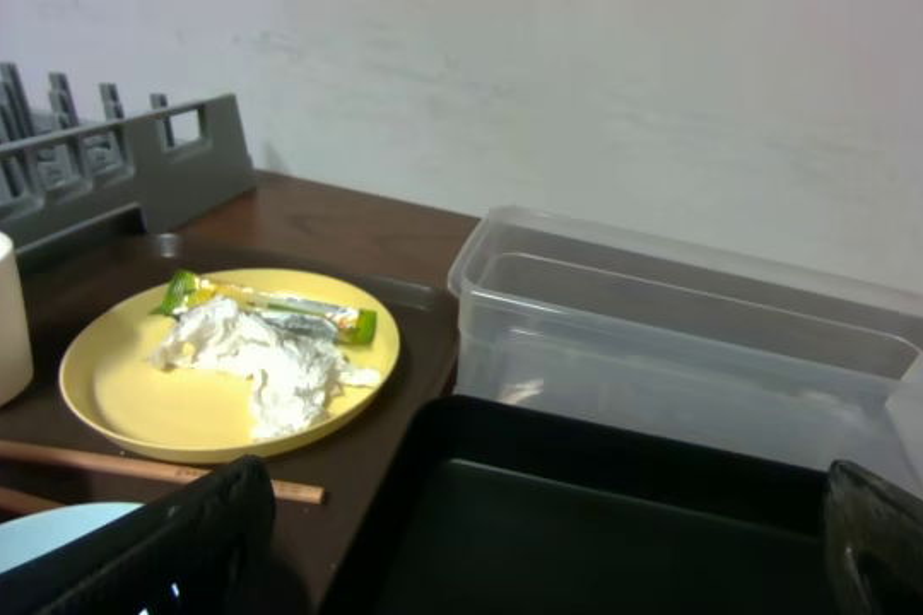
fingertip distance (the wooden chopstick at (33,453)) (millimetres) ... 308
the plate at (173,415) ahead of fingertips along the tool axis (millimetres) ... 182
the plate at (173,415) side relative to gripper (left/right) ... left
